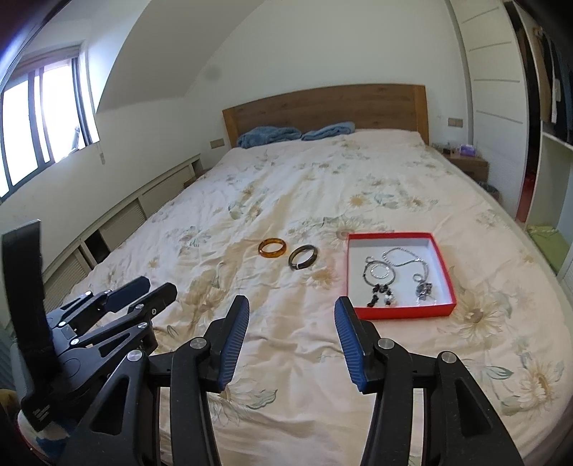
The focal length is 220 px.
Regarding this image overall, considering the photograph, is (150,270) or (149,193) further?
(149,193)

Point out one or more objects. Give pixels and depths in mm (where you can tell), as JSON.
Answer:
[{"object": "red box", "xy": [443, 272], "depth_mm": 361}, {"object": "dark bangle", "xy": [303, 256]}, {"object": "bed", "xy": [358, 172], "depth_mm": 932}, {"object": "amber bangle", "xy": [272, 248]}]

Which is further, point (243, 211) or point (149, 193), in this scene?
point (149, 193)

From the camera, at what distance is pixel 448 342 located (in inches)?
10.43

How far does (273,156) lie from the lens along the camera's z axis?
1.407 metres

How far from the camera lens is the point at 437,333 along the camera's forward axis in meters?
0.288

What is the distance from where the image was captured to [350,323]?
0.098 metres

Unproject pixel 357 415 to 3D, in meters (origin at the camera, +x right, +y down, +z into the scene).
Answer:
(0.088, 0.227, 0.218)

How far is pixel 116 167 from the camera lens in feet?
3.915

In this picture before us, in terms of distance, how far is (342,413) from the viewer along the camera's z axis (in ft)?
0.743

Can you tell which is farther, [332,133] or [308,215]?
[332,133]

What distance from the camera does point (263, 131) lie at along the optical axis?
158.2 cm

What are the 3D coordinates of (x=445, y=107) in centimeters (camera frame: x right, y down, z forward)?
(137.1, -121.8, 132.5)

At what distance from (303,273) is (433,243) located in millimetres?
304

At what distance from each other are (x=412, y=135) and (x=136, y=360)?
1739 mm

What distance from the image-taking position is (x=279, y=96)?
63.98 inches

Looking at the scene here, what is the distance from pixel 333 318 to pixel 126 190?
5.727 ft

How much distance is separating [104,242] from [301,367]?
64.54 inches
